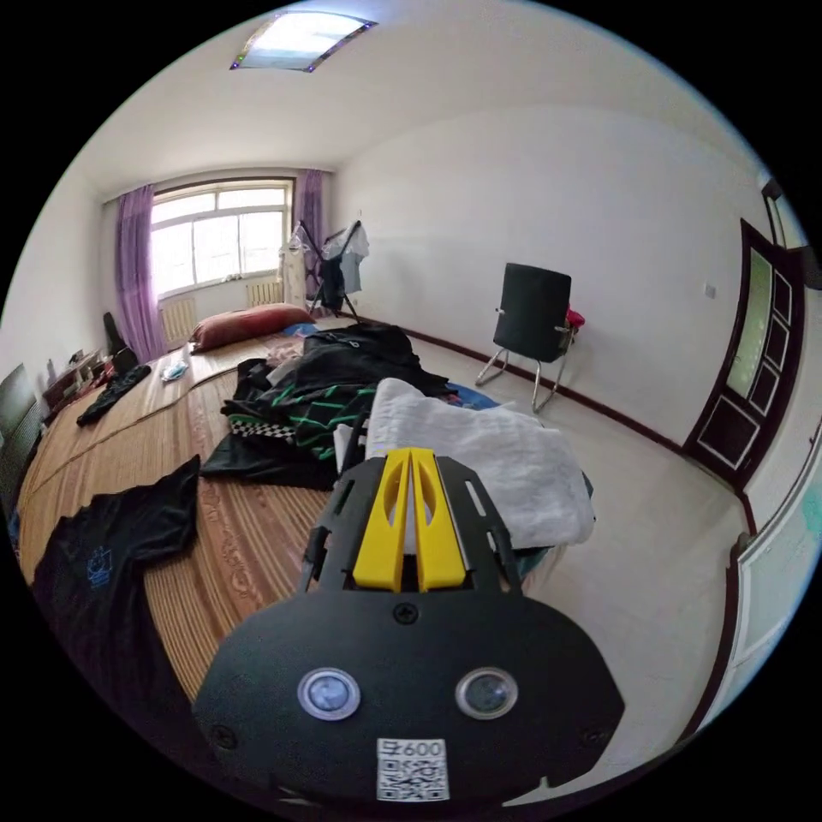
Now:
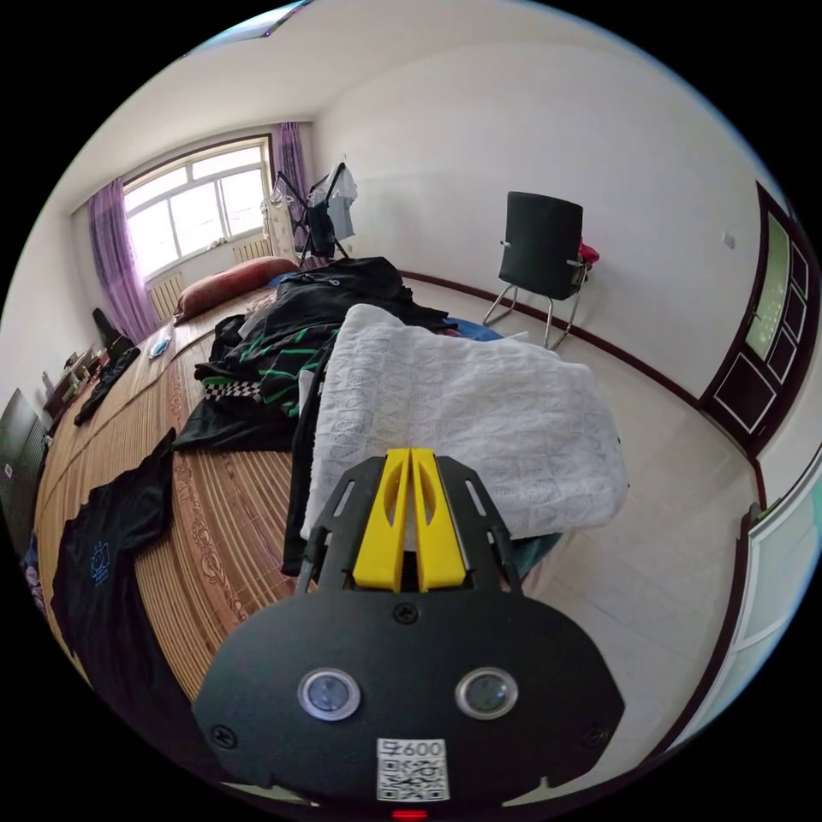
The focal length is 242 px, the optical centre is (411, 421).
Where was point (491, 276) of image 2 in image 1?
[485, 340]
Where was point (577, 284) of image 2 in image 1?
[564, 348]
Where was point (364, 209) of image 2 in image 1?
[373, 266]
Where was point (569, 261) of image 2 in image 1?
[557, 327]
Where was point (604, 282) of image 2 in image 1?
[590, 345]
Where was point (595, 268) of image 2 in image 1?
[581, 331]
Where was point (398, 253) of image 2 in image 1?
[401, 311]
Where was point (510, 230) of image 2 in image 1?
[505, 299]
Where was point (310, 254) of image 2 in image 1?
[319, 304]
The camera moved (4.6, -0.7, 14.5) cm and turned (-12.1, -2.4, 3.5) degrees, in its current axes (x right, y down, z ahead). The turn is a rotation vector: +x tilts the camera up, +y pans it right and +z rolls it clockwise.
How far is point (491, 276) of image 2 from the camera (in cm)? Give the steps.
Same point in image 1: (485, 340)
Lens distortion: too large to triangulate
Estimated depth ≈ 276.2 cm
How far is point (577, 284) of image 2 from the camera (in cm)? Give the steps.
Same point in image 1: (564, 348)
Lens distortion: too large to triangulate
Estimated depth ≈ 178.1 cm
